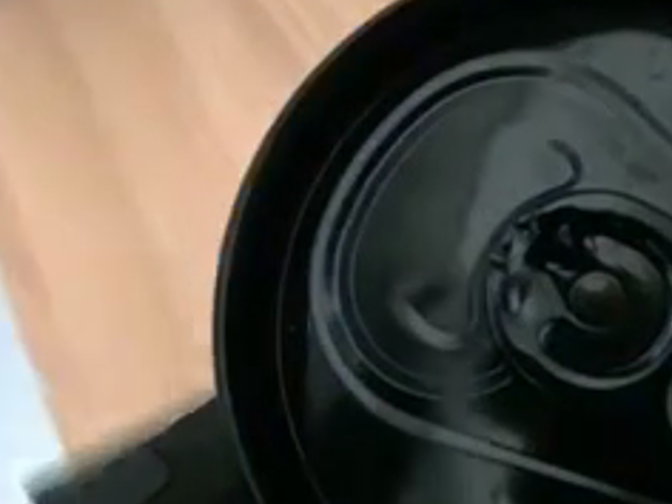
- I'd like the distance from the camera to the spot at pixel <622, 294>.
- 2.9 in.
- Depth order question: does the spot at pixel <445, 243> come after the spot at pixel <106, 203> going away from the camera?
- No.
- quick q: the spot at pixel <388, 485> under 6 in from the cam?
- Yes.
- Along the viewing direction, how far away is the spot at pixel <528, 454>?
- 2.9 in.
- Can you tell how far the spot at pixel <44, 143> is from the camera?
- 12.3 in.
